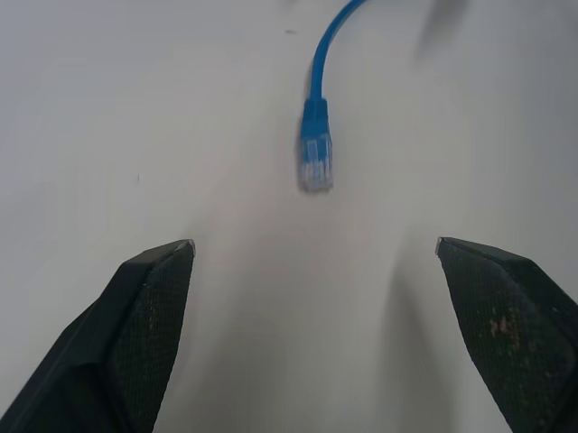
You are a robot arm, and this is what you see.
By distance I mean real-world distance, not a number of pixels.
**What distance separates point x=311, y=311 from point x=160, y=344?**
5.3 cm.

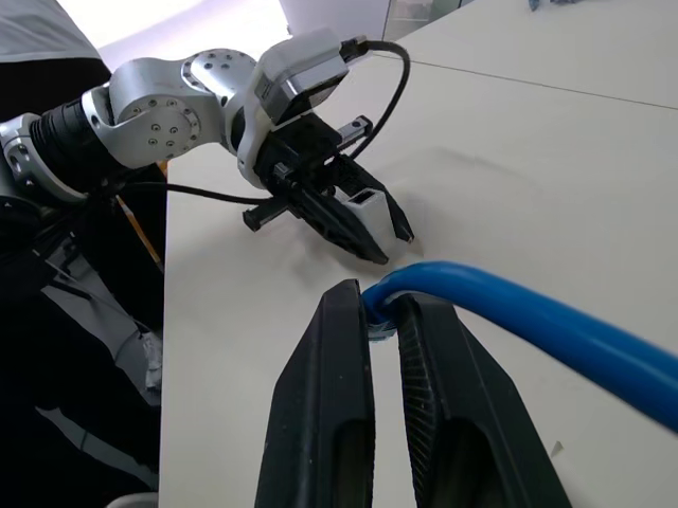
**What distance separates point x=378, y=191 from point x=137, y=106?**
16.3 cm.

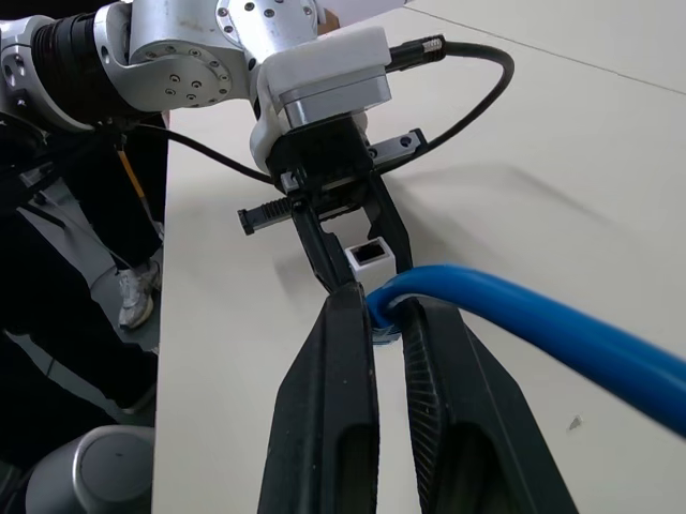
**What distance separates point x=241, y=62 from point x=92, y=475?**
30.1 cm.

